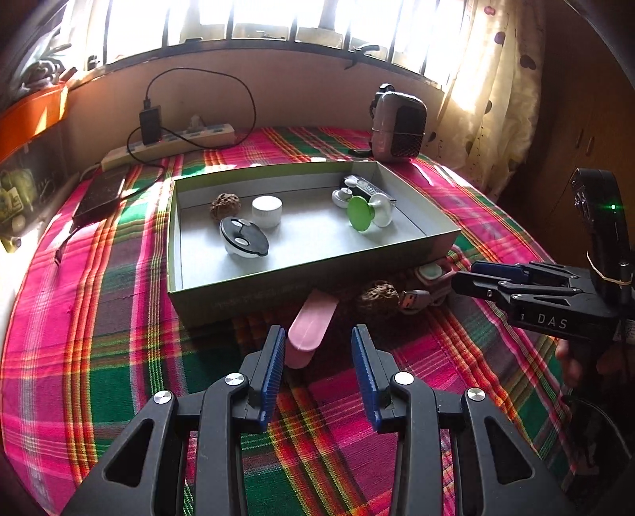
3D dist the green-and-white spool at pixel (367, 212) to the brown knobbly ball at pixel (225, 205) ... 12 centimetres
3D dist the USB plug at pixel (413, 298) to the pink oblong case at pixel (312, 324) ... 8 centimetres
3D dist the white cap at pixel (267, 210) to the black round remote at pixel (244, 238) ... 4 centimetres
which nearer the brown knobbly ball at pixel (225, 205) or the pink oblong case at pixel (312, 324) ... the pink oblong case
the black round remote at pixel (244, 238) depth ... 17 centimetres
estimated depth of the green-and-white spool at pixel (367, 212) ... 21 centimetres
